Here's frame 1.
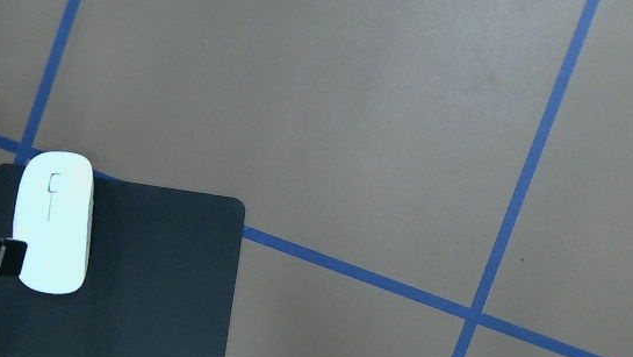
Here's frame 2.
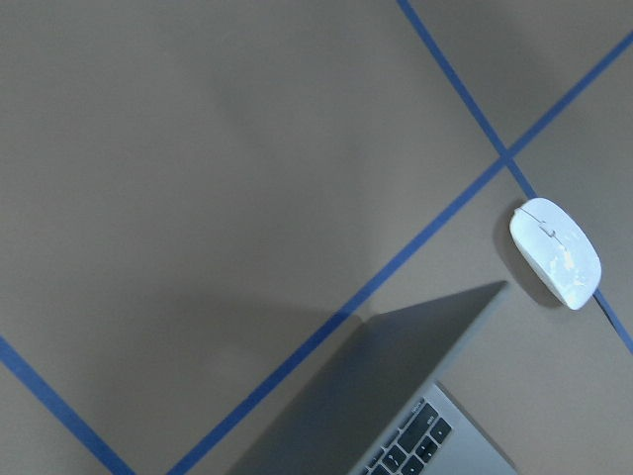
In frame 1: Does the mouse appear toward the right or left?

left

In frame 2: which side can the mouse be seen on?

right

